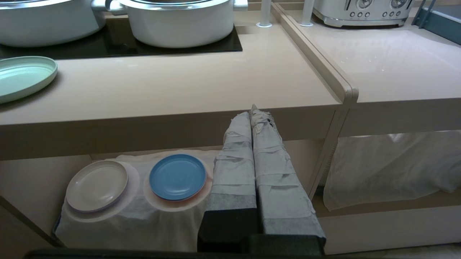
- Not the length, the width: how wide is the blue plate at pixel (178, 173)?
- Approximately 0.19 meters.
